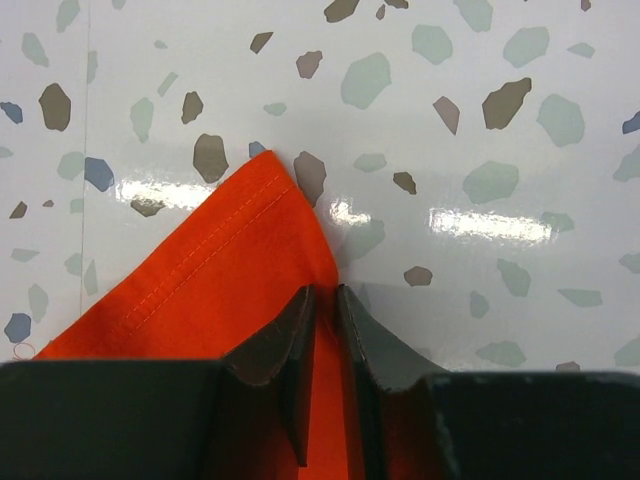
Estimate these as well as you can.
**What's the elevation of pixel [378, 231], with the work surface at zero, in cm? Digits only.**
0.0

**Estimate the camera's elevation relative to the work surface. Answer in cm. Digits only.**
14.9

